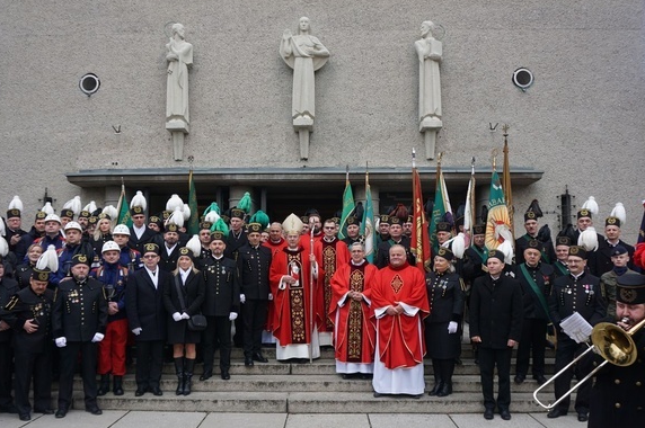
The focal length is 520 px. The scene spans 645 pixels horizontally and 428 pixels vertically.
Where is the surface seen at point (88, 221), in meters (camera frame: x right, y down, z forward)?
(-3.99, 0.13, 8.84)

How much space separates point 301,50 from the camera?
459 inches

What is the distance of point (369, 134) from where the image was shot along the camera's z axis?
1191 centimetres

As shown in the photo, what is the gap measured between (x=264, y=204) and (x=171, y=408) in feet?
20.0

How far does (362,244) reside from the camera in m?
7.98

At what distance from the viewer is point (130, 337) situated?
23.7 ft

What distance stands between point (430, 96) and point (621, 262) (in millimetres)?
5841

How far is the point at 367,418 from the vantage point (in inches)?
246

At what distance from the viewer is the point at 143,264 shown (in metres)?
7.22

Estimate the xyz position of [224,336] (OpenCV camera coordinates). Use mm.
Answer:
(-1349, 1693, 7140)

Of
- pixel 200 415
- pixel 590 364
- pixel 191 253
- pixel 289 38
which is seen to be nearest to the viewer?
pixel 590 364

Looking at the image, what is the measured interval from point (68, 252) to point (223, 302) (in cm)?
249

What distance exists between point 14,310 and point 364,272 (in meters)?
4.58

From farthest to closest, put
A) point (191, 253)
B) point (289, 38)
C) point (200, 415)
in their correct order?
point (289, 38)
point (191, 253)
point (200, 415)

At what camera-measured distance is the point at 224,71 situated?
12.1 m

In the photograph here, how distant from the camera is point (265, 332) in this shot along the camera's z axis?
8256 mm

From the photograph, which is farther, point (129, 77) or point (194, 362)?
point (129, 77)

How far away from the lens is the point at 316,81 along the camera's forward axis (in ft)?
39.5

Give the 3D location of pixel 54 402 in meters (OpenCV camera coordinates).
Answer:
(-3.49, 2.46, 6.66)

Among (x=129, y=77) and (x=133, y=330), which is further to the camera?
(x=129, y=77)

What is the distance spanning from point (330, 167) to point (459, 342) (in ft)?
19.2

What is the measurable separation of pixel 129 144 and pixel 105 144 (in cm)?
53

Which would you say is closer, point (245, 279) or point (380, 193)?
point (245, 279)
